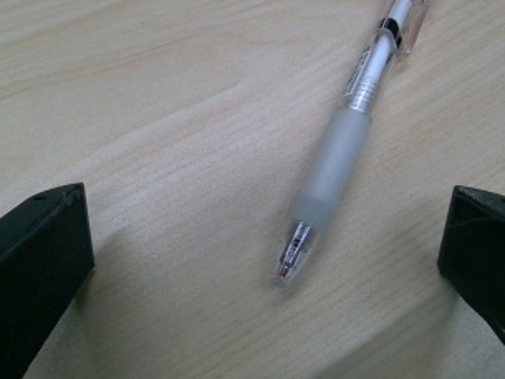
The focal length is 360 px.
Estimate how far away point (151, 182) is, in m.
0.108
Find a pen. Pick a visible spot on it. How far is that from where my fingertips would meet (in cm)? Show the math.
Where the fingertips would meet: pixel (264, 204), depth ≈ 11.4 cm
Pen: pixel (317, 197), depth ≈ 9.5 cm
Ahead = object depth − fingertip depth = 9.5 − 11.4 = -1.9 cm
Right of the fingertips ≈ 1.2 cm
Down from the fingertips ≈ -0.3 cm
Total distance = √(ahead² + right² + down²) = √((-1.9)² + 1.2² + (-0.3)²) = 2.3 cm
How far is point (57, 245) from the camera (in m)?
0.072
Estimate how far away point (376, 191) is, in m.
0.106
